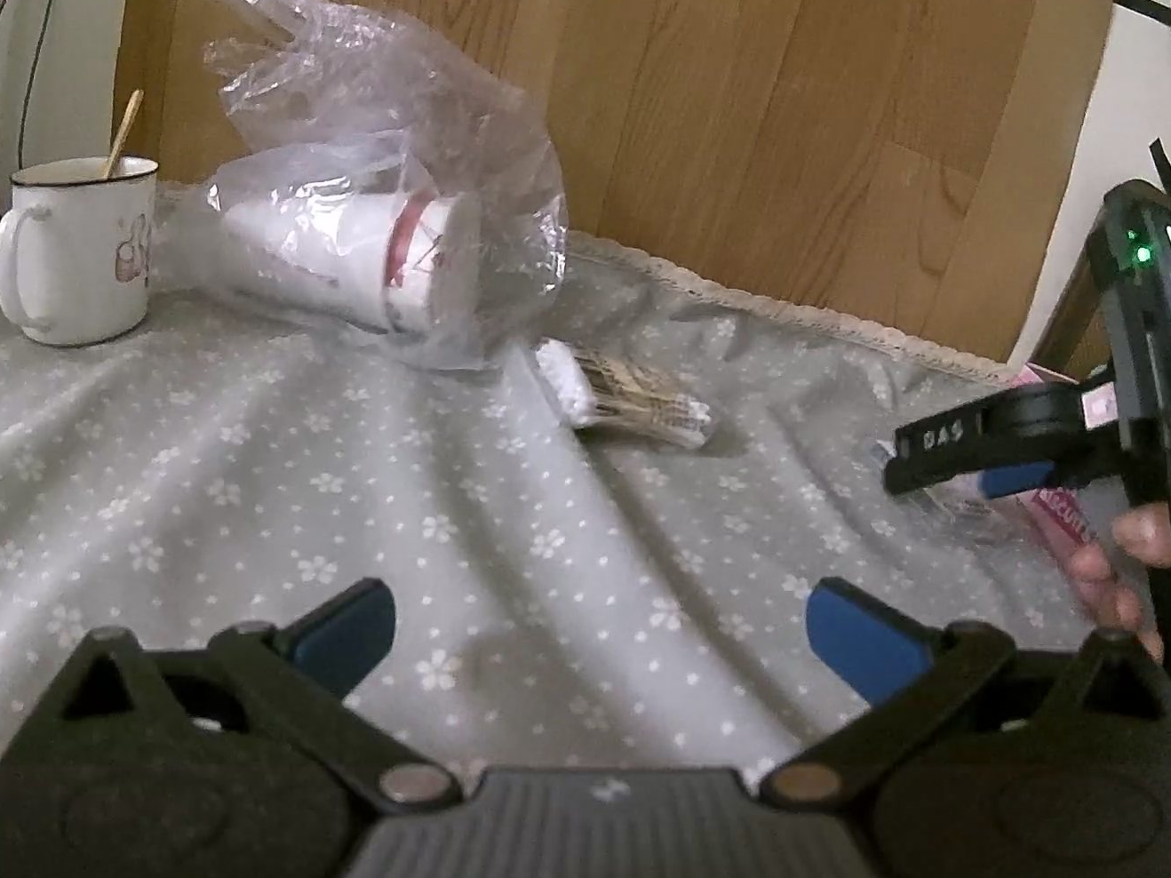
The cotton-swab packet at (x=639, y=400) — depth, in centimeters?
28.8 centimeters
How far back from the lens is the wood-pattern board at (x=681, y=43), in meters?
0.362 meters
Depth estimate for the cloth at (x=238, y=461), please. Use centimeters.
20.1 centimeters
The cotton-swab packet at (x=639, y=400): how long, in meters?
0.080 meters
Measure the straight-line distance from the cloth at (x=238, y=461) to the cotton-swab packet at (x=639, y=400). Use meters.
0.166 meters
